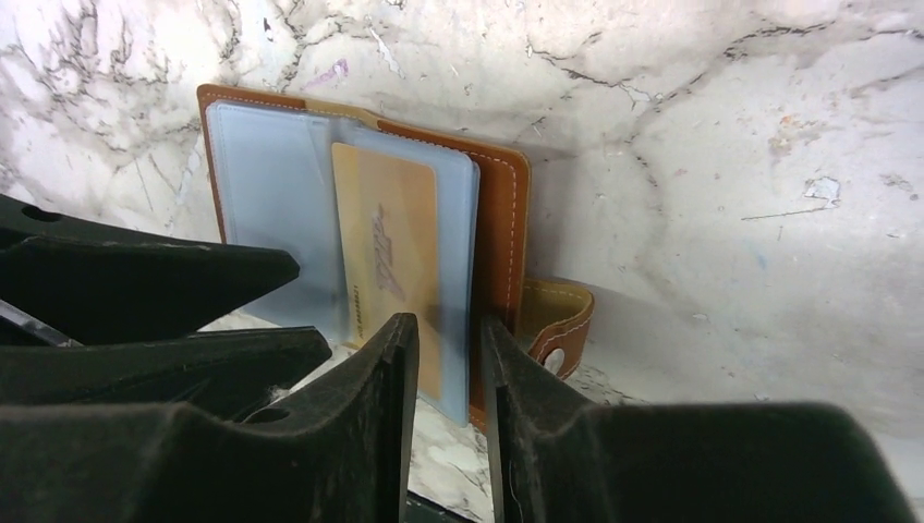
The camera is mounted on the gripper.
1. With respect to the card holder at (x=544, y=307), does the gold card at (x=386, y=185) appear down or up in the frame?
up
2. Toward which side edge of the image should the card holder at (x=544, y=307) be moved to line up with the gripper?
left
3. Hey, the gripper's getting a bit close to the gold card at (x=386, y=185) — which way should it scoot sideways to back off?
right
